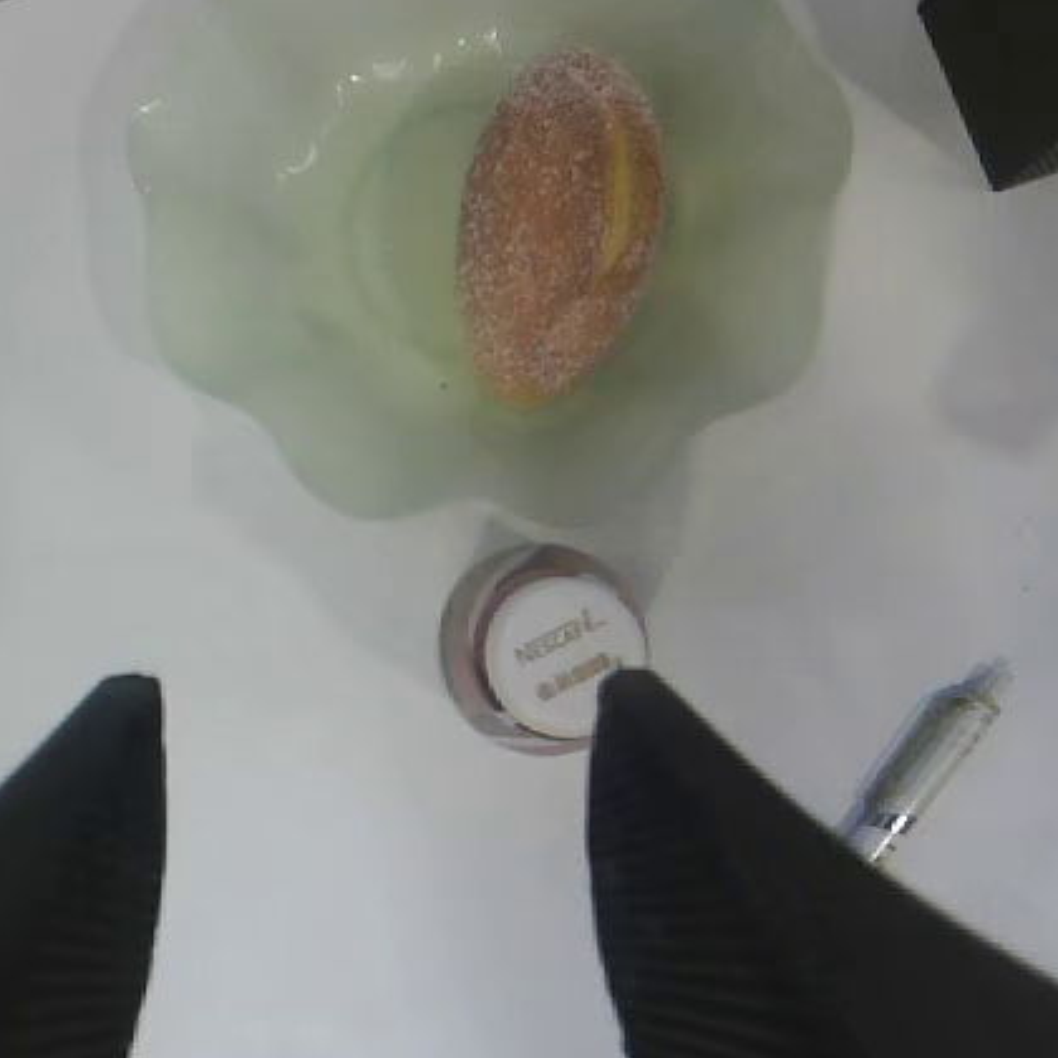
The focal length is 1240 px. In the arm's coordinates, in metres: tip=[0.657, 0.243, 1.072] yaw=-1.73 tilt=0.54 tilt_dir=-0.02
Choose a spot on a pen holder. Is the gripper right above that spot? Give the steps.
Pen holder: pixel (1039, 11)
Where the gripper would land: (435, 674)
Error right in the image ≈ 0.175 m
Error up in the image ≈ 0.192 m
Image right, in the arm's axes = (cos(yaw), sin(yaw)) = (cos(-1.73), sin(-1.73)) = (-0.159, -0.987)
Image up, in the arm's axes = (-sin(yaw), cos(yaw)) = (0.987, -0.159)
Move = error right × image right + error up × image up = 0.175 × (-0.159, -0.987) + 0.192 × (0.987, -0.159) = (0.162, -0.203) m
Target = tip + move = (0.657, 0.243) + (0.162, -0.203) = (0.819, 0.040) m
Length of the move = √(0.162² + (-0.203)²) = 0.260 m
Lined up (within 0.02 m)? 0.260 ≥ 0.02, so no
